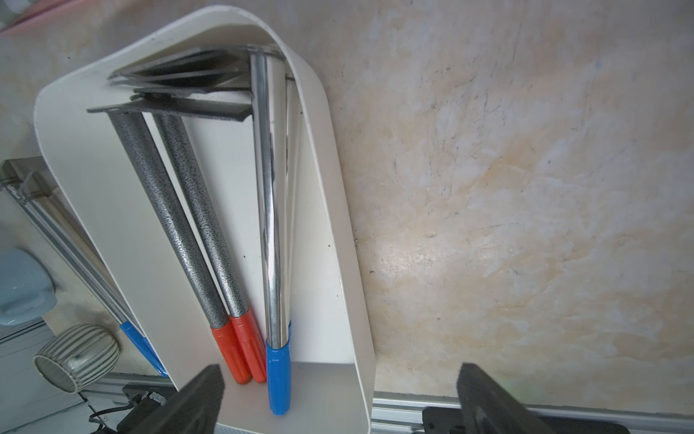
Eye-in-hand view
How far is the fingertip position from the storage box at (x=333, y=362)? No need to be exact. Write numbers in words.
ten inches

